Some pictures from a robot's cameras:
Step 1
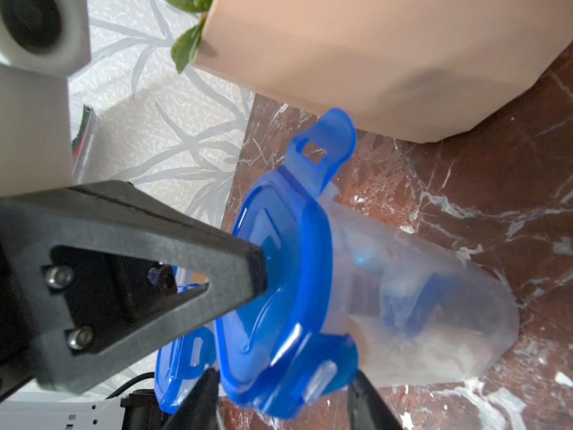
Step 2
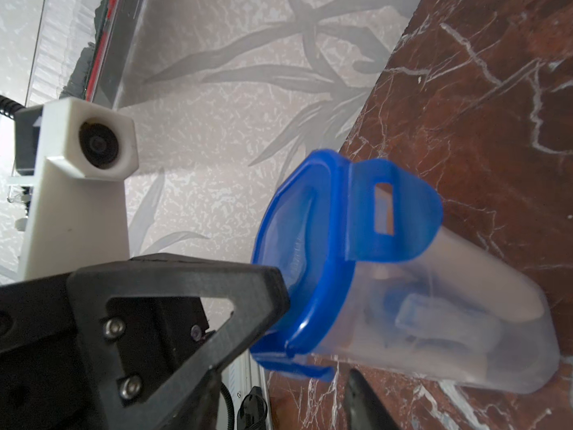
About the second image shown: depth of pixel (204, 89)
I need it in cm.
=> 43.3 cm
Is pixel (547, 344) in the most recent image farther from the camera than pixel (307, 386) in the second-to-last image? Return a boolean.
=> True
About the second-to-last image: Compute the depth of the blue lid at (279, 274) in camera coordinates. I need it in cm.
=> 9.3 cm
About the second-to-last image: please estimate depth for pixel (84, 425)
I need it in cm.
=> 35.4 cm
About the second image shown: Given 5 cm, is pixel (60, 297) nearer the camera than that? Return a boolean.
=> False
